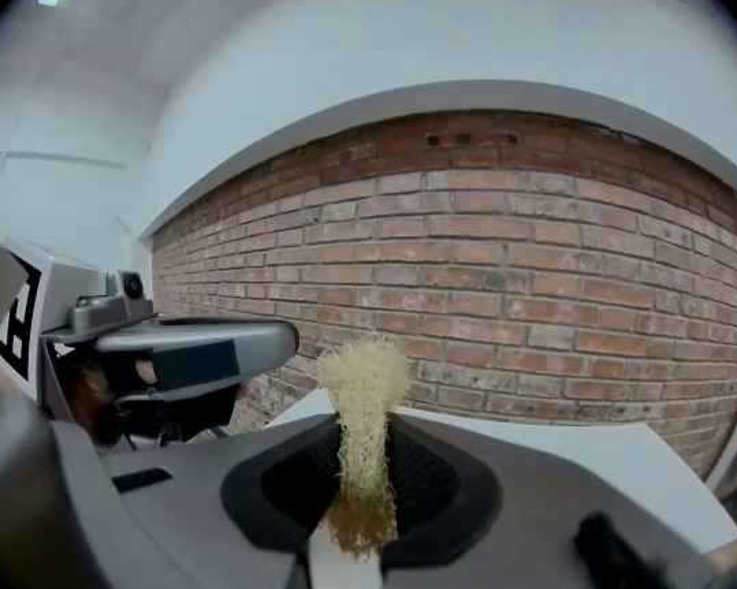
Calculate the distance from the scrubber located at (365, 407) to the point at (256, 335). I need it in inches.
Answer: About 2.6 inches
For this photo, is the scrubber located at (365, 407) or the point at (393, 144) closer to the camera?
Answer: The scrubber located at (365, 407)
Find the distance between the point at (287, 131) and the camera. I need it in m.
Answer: About 0.488 metres
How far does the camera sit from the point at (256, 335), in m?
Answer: About 0.099 metres
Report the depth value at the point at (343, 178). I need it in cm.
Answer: About 55.9 centimetres
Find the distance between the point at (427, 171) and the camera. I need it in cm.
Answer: About 46.9 centimetres
